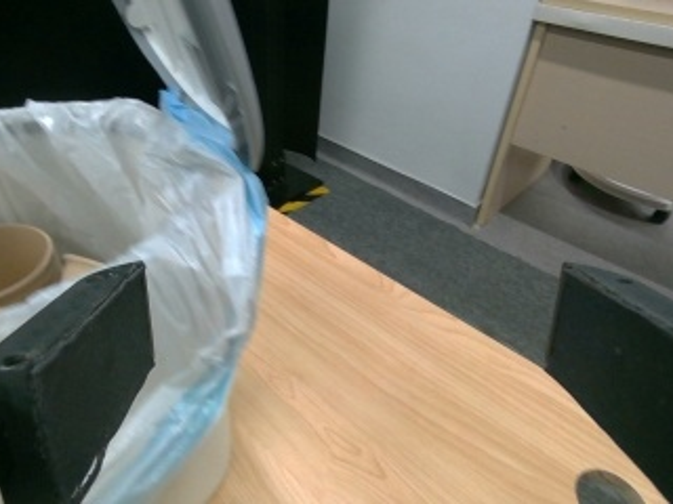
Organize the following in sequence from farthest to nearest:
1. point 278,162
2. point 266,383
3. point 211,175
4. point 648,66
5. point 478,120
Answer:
point 278,162 → point 478,120 → point 648,66 → point 266,383 → point 211,175

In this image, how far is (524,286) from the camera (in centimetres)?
141.3

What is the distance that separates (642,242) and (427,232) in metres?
0.725

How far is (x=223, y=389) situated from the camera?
203 millimetres

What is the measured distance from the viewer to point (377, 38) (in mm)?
1559

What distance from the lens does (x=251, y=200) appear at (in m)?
0.184

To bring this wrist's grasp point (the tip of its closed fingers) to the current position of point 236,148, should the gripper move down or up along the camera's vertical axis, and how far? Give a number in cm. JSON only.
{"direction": "up", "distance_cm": 4.9}

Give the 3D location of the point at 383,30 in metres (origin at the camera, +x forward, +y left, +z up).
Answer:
(1.526, -0.155, 0.739)

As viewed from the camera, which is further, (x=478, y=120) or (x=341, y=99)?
(x=341, y=99)

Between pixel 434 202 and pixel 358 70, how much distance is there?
1.828 feet

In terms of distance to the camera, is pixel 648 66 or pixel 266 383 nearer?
pixel 266 383

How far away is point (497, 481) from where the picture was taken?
0.358 m

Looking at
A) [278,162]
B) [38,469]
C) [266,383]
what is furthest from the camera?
[278,162]

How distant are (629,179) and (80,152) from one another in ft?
4.565

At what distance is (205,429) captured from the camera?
0.201m

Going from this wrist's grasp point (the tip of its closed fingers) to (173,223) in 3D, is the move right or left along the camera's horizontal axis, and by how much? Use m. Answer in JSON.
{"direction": "left", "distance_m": 0.066}

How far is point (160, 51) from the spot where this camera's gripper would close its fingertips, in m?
0.215

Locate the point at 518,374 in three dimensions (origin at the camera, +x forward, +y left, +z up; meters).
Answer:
(0.437, -0.170, -0.115)

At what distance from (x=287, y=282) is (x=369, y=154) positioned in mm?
1390

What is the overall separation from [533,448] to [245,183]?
1.109ft

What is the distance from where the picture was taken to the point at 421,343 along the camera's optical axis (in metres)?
0.458

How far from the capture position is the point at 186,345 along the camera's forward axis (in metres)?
0.184

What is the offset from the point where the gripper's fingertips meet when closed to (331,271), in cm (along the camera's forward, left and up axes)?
(41.8, 0.9, -1.7)

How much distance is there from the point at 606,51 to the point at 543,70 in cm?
15.5

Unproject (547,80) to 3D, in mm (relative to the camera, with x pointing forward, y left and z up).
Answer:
(1292, -582, 474)

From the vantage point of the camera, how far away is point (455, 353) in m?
0.452

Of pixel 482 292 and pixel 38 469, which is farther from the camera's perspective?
pixel 482 292
